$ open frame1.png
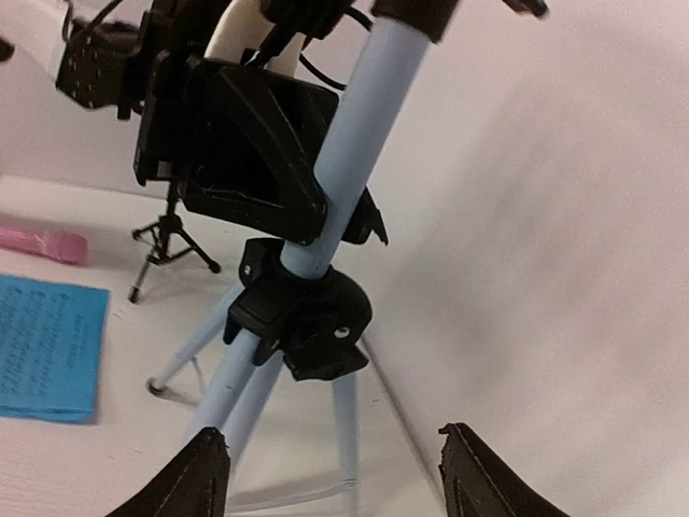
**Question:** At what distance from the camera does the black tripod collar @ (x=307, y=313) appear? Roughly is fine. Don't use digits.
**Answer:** five inches

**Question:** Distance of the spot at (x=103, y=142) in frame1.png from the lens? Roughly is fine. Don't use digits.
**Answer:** twenty-four inches

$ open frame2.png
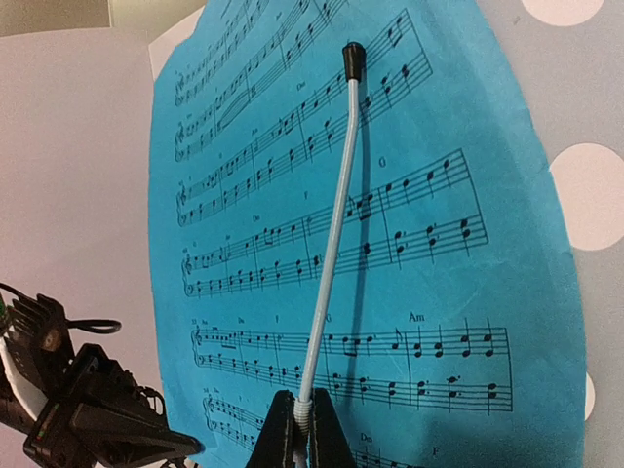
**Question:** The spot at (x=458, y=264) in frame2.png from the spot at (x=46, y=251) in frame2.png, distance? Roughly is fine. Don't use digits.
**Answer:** twenty-eight inches

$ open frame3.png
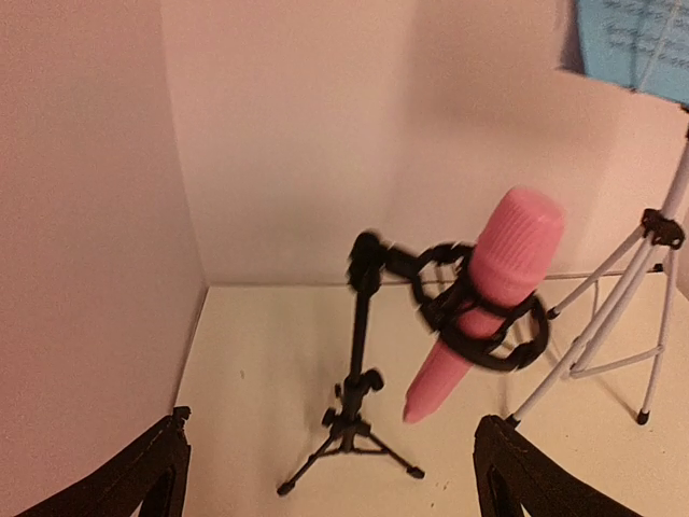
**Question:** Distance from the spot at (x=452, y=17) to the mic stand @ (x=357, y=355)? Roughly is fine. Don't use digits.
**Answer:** eighteen inches

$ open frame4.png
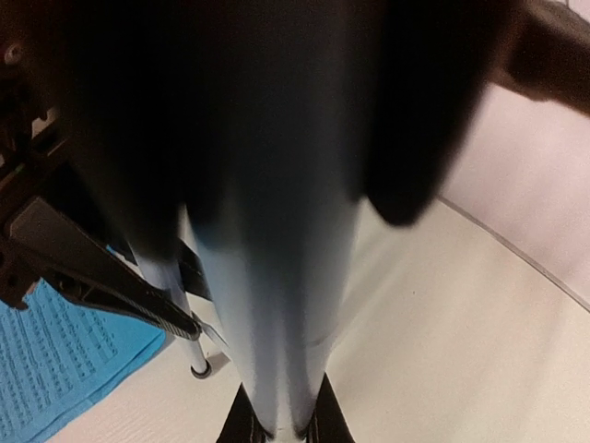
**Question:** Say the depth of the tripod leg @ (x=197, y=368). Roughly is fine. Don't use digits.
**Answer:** eleven inches

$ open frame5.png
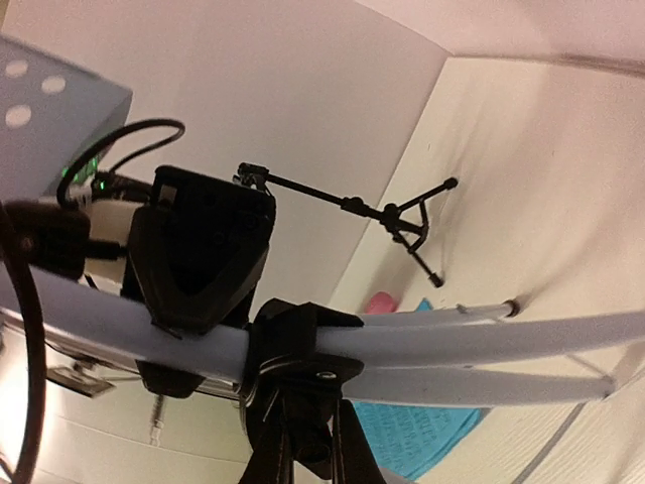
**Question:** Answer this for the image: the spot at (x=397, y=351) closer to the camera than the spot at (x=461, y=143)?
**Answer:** yes

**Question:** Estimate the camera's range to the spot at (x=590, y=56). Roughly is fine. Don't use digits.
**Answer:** eleven inches

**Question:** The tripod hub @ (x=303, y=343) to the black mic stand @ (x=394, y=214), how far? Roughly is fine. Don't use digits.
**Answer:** seventeen inches

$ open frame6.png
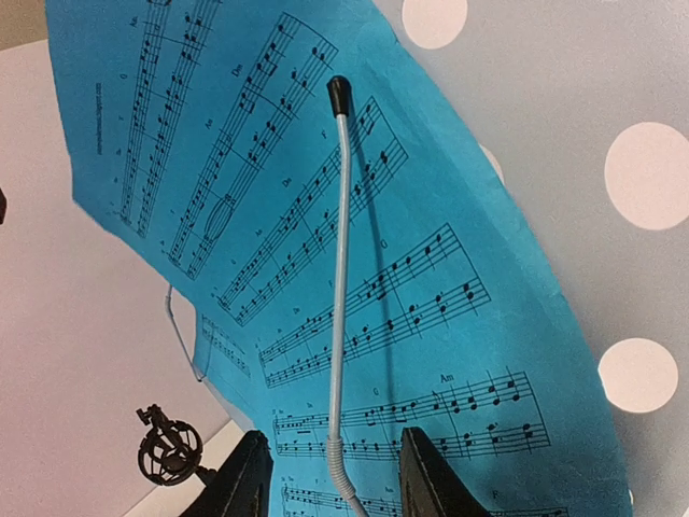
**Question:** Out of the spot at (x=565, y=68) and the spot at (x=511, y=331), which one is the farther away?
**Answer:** the spot at (x=511, y=331)

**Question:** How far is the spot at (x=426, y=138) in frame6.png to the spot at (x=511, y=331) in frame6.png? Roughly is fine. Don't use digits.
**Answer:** two inches

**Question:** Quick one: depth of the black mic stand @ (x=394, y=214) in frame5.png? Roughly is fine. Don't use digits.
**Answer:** twenty inches

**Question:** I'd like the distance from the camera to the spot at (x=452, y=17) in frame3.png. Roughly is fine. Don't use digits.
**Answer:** sixteen inches

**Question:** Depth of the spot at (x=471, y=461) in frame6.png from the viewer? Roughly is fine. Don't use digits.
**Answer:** four inches

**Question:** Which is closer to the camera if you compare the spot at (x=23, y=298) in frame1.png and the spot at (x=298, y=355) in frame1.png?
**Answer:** the spot at (x=298, y=355) in frame1.png

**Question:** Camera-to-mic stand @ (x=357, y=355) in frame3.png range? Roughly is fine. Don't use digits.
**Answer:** eleven inches

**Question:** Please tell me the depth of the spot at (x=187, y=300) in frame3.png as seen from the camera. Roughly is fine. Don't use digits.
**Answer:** twenty-two inches

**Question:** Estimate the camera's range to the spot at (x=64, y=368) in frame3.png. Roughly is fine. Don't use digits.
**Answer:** nine inches

